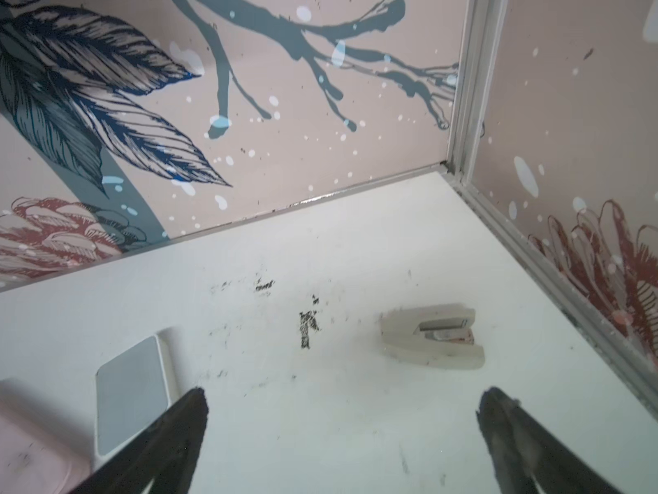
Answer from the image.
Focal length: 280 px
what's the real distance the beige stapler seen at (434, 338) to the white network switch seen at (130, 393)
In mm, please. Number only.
320
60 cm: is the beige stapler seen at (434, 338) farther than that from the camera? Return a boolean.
False
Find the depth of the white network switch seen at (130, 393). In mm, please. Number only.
303
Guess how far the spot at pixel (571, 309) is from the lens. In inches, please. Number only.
13.4
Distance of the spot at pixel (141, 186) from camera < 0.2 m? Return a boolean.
False
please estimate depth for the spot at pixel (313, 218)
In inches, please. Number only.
18.6
